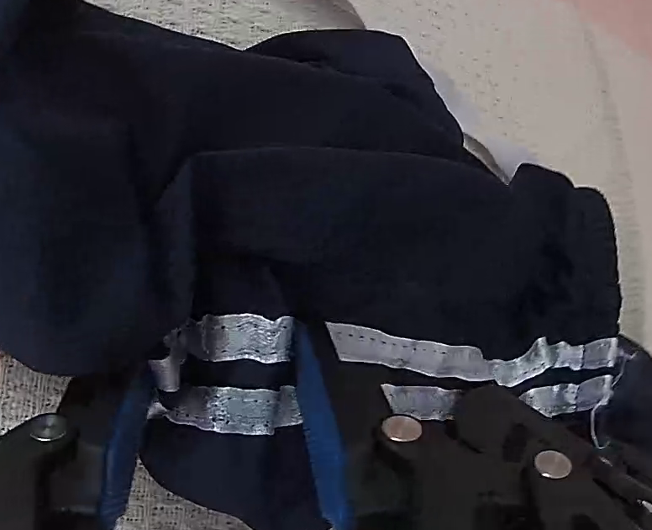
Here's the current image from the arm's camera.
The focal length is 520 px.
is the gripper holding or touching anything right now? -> its blue-lined fingers are at the dark fabric with the silvery stripes, though it's hard to tell if they're actually gripping it.
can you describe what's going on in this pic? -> a crumpled dark navy piece of clothing with shiny silver stripes and a gathered edge is lying on a pale, textured fabric surface. a black gripper with blue-lined fingers reaches in from the bottom, and a loose pale thread hangs near the stripes on the right. there's a bit of pink in the top right corner.
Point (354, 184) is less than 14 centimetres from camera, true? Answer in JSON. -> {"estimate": true}
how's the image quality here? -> a bit soft and grainy, with dark areas lacking detail
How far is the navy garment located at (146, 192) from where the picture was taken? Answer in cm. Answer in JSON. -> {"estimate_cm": 9.5}
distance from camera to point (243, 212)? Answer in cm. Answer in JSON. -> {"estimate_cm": 10.4}
